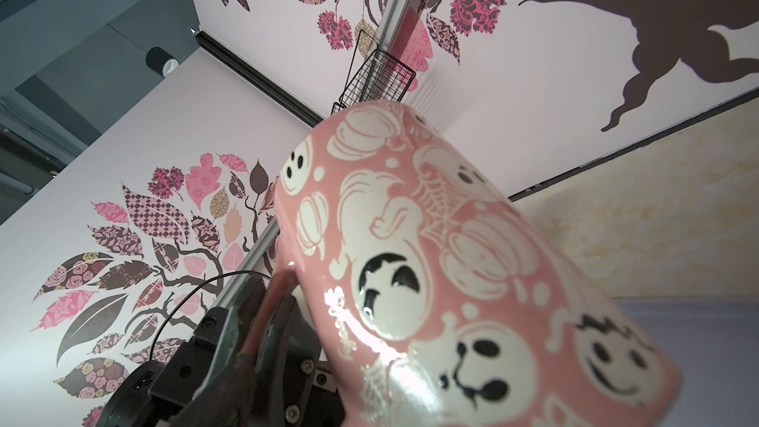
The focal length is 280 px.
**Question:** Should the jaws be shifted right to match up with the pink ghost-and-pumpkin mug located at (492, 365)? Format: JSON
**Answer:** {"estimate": true}

